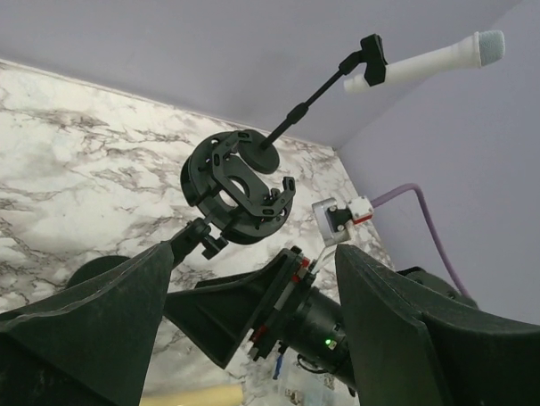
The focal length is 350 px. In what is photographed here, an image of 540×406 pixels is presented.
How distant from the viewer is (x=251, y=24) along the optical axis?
572mm

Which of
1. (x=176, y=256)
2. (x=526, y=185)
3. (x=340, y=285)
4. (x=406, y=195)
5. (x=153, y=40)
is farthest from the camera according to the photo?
(x=406, y=195)

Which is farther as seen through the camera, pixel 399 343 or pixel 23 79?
pixel 23 79

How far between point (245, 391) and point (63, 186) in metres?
0.343

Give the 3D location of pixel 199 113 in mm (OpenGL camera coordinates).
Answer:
(-140, 176, -693)

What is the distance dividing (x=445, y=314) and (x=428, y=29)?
2.703 ft

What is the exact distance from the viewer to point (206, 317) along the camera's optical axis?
0.903ft

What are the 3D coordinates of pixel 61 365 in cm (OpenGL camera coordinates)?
(-4.2, -3.3, -7.0)

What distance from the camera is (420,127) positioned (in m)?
0.902

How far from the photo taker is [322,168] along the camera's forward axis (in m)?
0.916

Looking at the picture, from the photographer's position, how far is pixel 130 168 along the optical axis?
20.09 inches

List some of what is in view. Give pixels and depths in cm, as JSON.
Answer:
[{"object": "clip", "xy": [372, 63], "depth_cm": 56.3}]

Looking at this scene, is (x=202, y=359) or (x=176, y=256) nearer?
(x=176, y=256)

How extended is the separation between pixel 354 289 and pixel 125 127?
519mm

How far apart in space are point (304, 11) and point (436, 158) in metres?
0.504

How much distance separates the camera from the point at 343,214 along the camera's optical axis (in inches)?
12.08

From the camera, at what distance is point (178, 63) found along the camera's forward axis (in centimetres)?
58.8

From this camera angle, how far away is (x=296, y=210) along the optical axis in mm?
735
